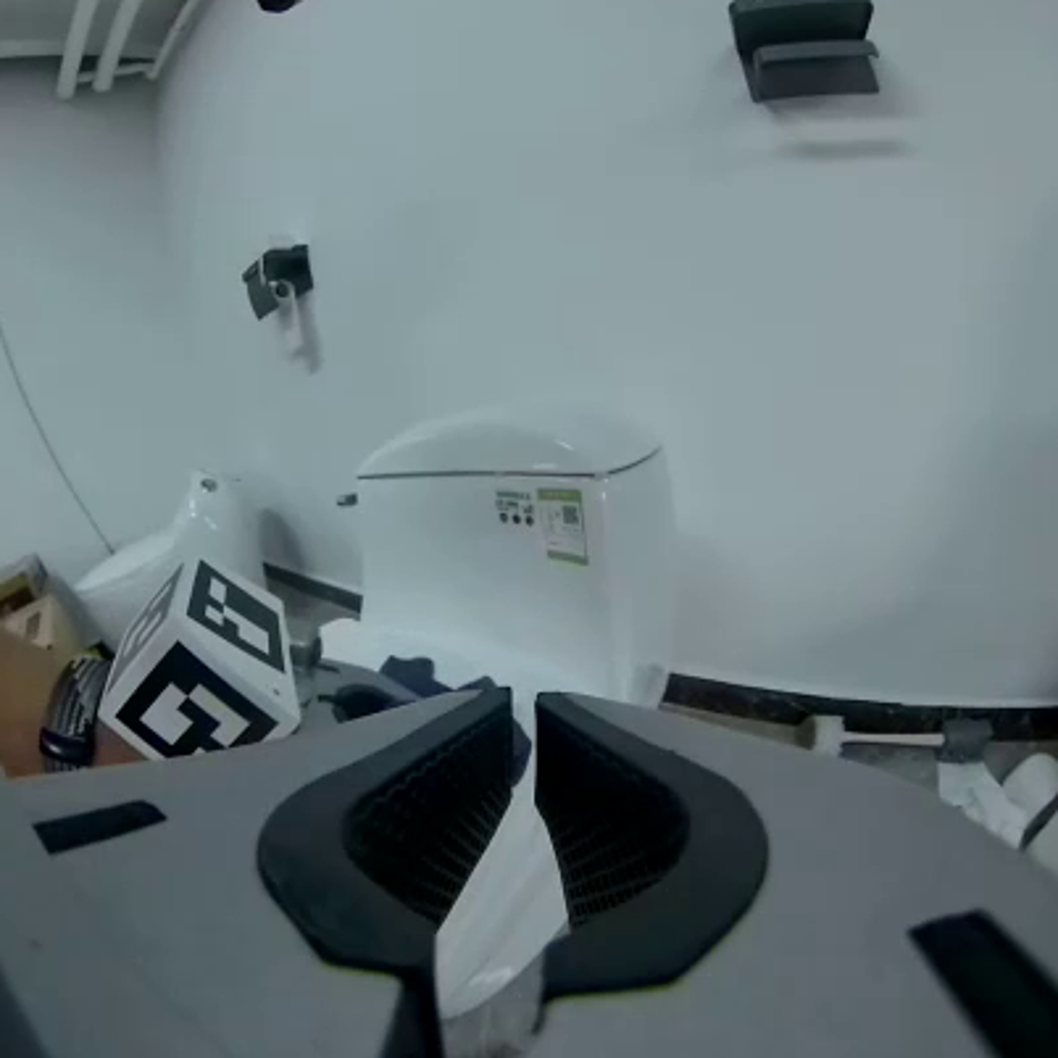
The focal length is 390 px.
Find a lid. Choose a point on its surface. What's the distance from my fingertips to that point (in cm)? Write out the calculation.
Where the fingertips would meet: pixel (504, 683), depth ≈ 10.7 cm
Lid: pixel (569, 443), depth ≈ 34.2 cm
Forward = object depth - fingertip depth = 34.2 - 10.7 = 23.5 cm
Right of the fingertips ≈ 4.3 cm
Down from the fingertips ≈ -10.0 cm
Straight-line distance = √(forward² + right² + down²) = √(23.5² + 4.3² + (-10.0)²) = 25.9 cm
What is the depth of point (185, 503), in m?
1.025
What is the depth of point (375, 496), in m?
0.494
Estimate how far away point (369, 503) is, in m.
0.502
